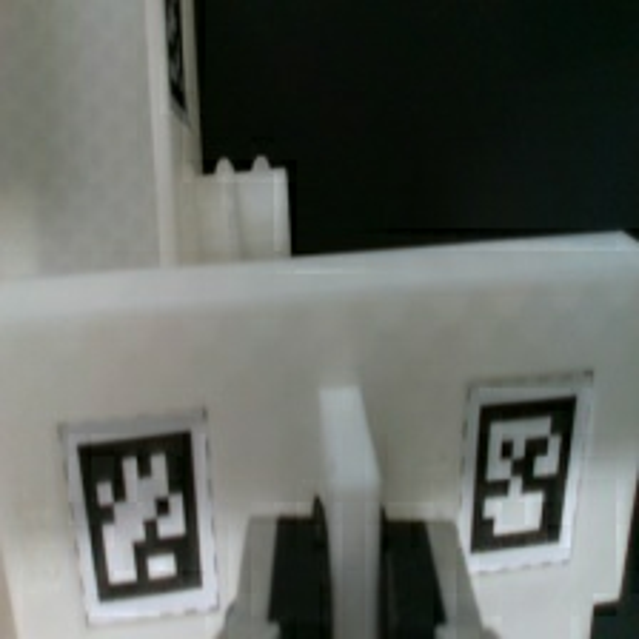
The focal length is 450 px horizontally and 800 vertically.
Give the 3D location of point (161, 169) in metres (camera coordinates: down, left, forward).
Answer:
(-0.020, 0.039, 0.109)

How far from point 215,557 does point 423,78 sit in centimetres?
11.1

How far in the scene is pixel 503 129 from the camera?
155 millimetres

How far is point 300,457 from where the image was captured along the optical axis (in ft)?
0.26

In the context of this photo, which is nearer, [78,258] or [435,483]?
[435,483]

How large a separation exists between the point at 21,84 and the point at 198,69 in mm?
56

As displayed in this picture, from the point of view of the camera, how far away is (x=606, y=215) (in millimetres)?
160

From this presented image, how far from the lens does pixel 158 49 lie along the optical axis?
0.11m

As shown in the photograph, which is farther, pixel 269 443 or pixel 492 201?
pixel 492 201

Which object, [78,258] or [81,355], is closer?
[81,355]

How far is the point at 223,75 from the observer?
0.14 meters

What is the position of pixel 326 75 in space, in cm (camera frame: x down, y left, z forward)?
(-4.4, -0.1, 14.7)

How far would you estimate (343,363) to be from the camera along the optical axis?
0.08 meters

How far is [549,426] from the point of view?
83 millimetres

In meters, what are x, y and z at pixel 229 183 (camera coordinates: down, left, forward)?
(-0.019, 0.025, 0.118)

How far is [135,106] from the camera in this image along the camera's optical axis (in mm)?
148

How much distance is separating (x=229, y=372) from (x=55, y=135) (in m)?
0.11

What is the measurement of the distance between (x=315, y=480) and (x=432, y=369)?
0.02m

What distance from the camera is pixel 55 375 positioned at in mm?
74

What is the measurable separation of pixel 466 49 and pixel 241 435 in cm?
11.5
